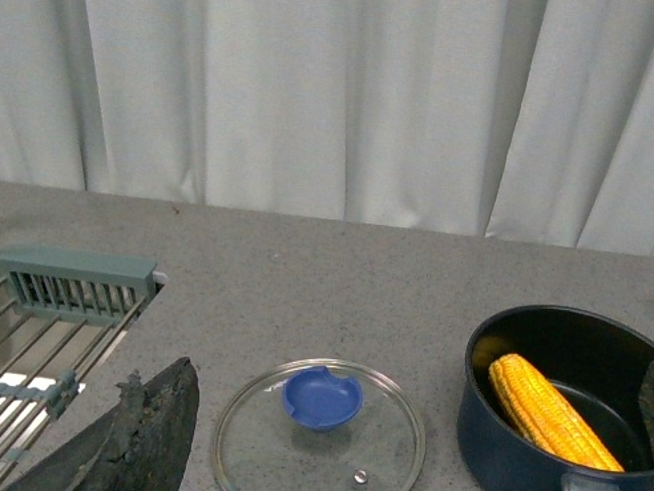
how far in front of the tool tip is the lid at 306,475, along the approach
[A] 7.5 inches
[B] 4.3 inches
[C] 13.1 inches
[A] 7.5 inches
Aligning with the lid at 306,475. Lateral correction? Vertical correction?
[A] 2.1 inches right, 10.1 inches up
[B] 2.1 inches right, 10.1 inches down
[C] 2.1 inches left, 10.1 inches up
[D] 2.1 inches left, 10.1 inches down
[D] 2.1 inches left, 10.1 inches down
